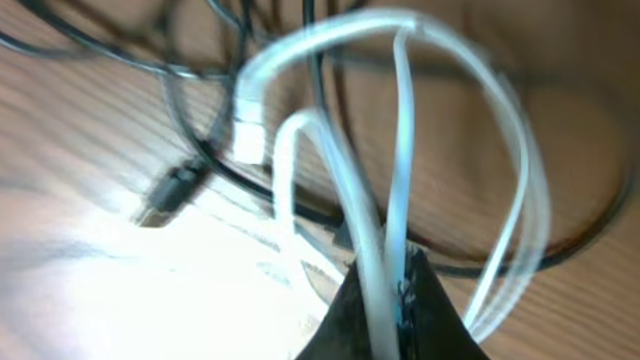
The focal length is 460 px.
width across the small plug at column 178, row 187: 1.5 cm
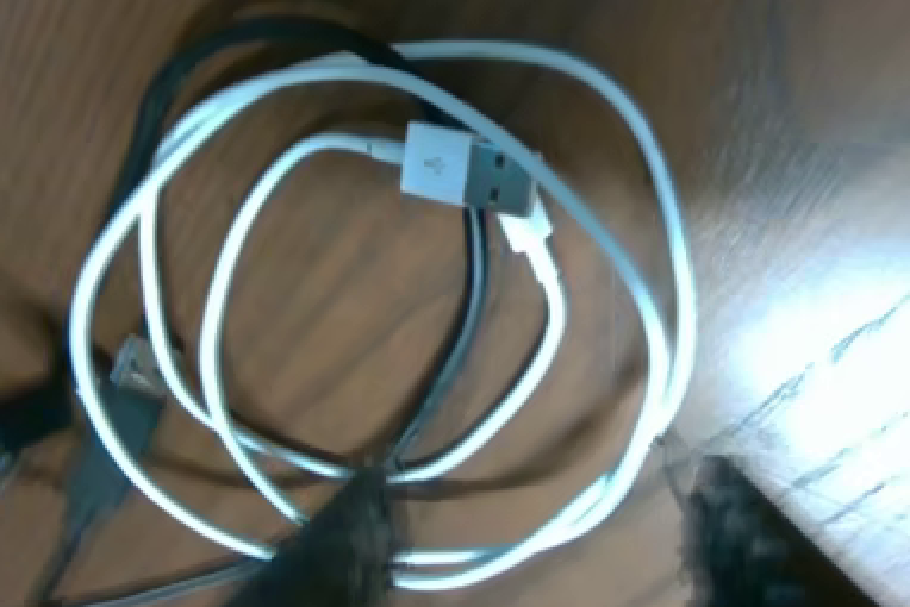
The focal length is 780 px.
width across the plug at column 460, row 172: 1.2 cm
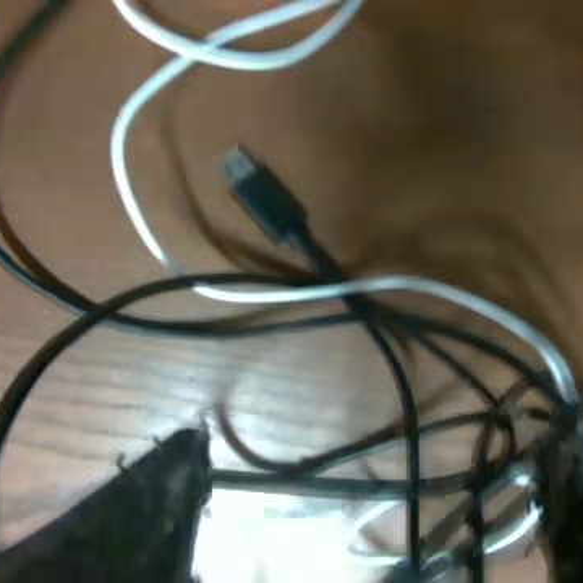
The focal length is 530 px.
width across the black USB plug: 1.8 cm
